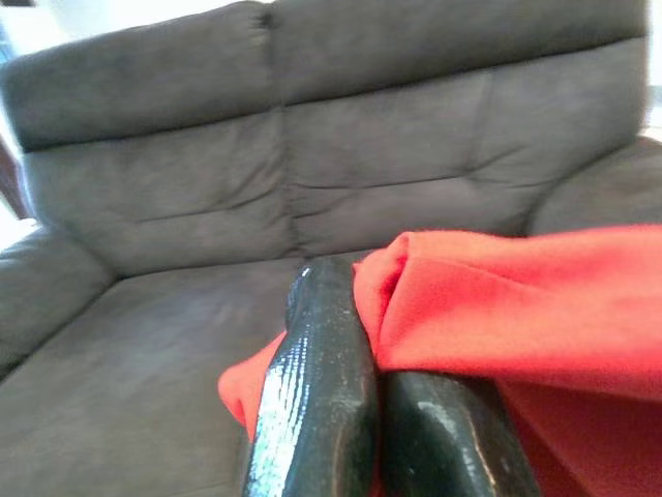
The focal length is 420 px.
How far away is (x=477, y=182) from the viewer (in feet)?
2.671

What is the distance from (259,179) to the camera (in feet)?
2.921

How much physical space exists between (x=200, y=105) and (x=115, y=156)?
0.232m

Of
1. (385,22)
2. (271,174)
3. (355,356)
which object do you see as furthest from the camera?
(271,174)

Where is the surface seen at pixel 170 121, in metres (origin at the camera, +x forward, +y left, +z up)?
(0.893, 0.350, 0.273)

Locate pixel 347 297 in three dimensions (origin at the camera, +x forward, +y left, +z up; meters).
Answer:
(0.067, -0.002, -0.008)

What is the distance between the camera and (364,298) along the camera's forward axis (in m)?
0.066

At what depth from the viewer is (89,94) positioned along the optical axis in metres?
0.885

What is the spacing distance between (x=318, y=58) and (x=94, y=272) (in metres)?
0.676

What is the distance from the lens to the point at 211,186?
2.948 ft

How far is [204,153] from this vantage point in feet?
2.928

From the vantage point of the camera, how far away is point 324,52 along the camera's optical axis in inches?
31.66

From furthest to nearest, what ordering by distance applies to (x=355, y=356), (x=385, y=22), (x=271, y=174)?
(x=271, y=174) > (x=385, y=22) > (x=355, y=356)

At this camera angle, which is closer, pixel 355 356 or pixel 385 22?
pixel 355 356

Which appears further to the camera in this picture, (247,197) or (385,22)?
(247,197)

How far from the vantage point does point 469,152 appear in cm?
80.8

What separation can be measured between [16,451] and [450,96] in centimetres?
90.5

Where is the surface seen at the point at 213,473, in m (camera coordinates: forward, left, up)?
(0.526, 0.152, -0.282)

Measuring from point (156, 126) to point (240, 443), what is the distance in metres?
0.679

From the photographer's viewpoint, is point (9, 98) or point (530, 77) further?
point (9, 98)

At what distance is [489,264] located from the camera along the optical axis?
6.5 cm

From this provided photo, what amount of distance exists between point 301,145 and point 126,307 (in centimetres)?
47.8
